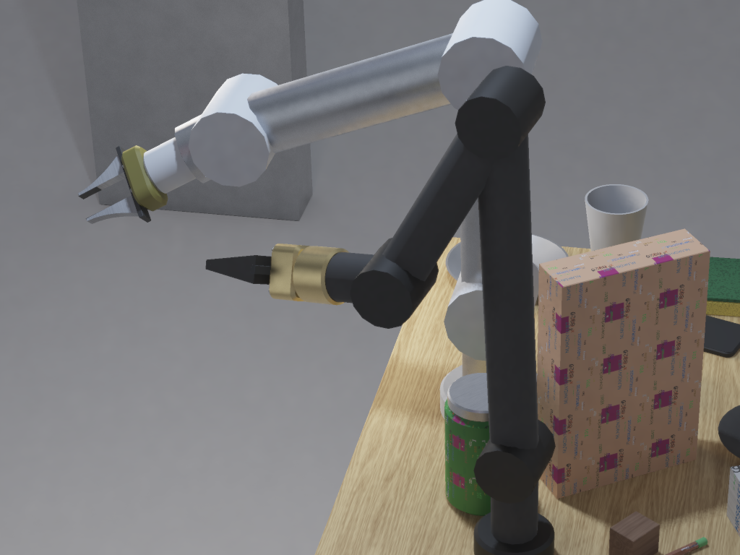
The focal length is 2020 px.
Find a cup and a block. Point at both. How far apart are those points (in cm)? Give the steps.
Cup: at (615, 214), depth ≈ 269.0 cm
Block: at (634, 536), depth ≈ 219.7 cm
Difference in the image plane ≈ 36.8 cm
Depth difference = 269.0 − 219.7 = 49.3 cm
Total distance = √(difference in the image plane² + depth difference²) = √(36.8² + 49.3²) = 61.5 cm
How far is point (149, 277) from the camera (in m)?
4.55
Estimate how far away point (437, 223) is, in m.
1.99
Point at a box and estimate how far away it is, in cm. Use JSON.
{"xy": [621, 359], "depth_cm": 225.8}
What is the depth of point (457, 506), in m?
2.30
